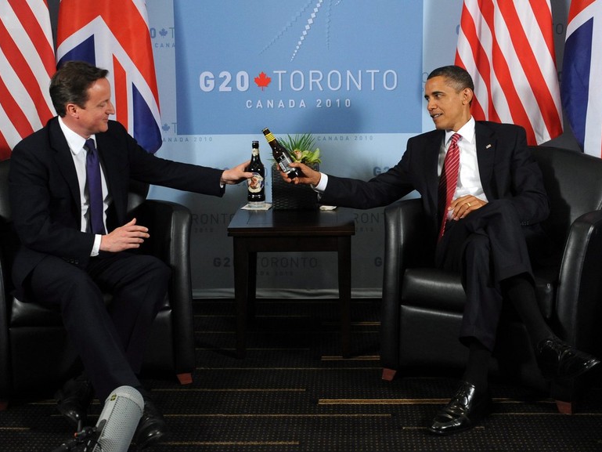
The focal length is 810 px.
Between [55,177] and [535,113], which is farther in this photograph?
[535,113]

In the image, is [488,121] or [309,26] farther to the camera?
[309,26]

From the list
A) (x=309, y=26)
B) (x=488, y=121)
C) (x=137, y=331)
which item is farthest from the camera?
(x=309, y=26)

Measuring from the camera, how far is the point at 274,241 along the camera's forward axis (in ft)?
11.1

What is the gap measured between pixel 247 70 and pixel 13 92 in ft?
3.85

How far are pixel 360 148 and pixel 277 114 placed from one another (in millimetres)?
475

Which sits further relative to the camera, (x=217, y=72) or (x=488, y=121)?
(x=217, y=72)

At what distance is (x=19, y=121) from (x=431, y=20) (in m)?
2.13

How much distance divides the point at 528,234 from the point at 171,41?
84.2 inches

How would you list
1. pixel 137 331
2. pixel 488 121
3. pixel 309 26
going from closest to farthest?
pixel 137 331 < pixel 488 121 < pixel 309 26

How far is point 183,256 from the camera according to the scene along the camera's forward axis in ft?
10.1

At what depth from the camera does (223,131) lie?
14.1 feet

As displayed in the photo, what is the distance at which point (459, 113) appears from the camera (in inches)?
132

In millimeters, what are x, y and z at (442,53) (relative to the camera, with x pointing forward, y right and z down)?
(4188, 732, -890)

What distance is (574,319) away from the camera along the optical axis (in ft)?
9.26

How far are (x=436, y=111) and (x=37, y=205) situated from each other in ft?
5.33

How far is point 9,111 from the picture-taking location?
154 inches

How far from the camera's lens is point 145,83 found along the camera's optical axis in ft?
13.2

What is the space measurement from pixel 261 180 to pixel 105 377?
138 cm

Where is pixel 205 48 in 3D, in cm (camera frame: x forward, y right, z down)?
(421, -50, -92)

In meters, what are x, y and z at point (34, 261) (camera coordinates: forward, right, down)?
(2.84, -0.94, 0.12)

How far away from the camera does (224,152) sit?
14.1 feet

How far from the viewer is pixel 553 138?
3.91 m
